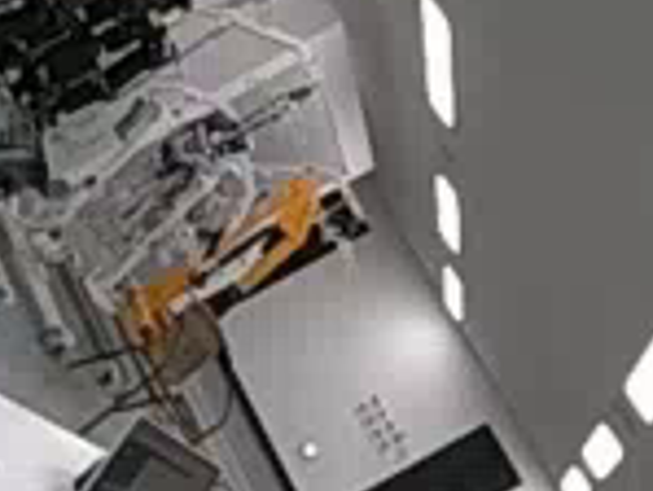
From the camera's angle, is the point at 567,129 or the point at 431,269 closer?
the point at 567,129

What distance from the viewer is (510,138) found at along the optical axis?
5659mm

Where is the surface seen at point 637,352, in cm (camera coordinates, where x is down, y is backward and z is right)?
(61.5, -538.6, 176.9)

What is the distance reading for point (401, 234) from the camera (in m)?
8.529

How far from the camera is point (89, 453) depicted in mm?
1612

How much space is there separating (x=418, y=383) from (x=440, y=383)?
19.5 cm

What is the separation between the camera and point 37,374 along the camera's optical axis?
410.8 cm

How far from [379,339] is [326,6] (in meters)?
2.829

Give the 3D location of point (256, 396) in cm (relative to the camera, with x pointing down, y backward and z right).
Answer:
(131.3, -815.8, -60.5)

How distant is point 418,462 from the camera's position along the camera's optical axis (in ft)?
27.049

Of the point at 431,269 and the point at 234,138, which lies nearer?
the point at 234,138

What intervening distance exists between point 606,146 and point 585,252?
3.615ft

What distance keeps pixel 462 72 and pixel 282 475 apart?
12.872 ft

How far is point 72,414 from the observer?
4.318 metres

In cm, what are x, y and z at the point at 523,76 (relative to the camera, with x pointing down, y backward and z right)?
(-87.1, -502.9, 102.5)

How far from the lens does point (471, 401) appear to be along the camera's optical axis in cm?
830.4

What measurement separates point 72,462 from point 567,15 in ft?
10.997

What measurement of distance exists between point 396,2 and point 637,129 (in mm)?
2753

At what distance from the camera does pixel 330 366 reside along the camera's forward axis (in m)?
8.249

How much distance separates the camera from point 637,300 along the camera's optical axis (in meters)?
5.005
